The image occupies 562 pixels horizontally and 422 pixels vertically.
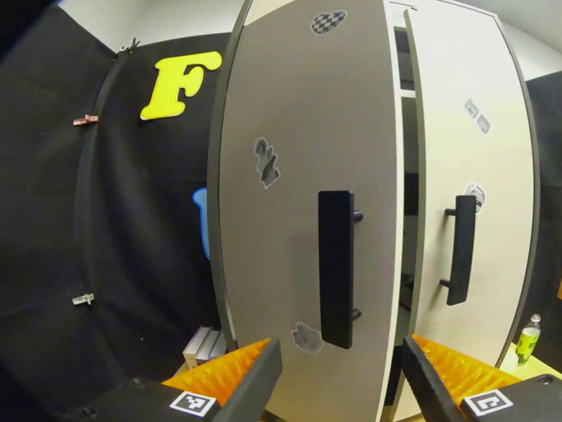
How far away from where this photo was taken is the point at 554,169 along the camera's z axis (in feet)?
1.590

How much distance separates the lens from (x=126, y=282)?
0.866 meters

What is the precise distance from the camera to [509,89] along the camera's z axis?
0.245 metres

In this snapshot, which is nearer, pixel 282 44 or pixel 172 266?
pixel 282 44

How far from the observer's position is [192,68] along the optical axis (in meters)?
0.896

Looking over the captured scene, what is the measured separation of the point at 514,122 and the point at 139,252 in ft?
3.717

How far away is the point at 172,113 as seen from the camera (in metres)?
0.895

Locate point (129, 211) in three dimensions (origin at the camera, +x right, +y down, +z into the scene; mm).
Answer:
(-583, -5, 880)

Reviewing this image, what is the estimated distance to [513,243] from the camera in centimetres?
25.8

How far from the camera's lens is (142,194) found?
2.920 ft

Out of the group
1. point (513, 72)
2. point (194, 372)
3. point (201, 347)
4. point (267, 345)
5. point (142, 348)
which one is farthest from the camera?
point (142, 348)

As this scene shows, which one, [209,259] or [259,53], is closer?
[259,53]

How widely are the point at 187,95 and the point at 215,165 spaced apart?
0.709m

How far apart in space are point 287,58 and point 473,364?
38.2 cm

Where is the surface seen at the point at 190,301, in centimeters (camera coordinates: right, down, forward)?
(-36.4, 37.9, 91.4)

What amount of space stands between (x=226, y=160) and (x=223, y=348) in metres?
0.493

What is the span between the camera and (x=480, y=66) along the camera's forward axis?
0.774 feet

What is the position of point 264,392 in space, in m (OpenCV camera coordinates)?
(-0.015, 0.103, 0.104)

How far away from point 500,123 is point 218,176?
427 millimetres

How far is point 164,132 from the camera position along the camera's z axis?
89.6cm

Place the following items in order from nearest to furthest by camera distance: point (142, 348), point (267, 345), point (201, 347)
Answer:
point (267, 345), point (201, 347), point (142, 348)

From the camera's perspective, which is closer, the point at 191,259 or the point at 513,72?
the point at 513,72

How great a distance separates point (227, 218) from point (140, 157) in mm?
722
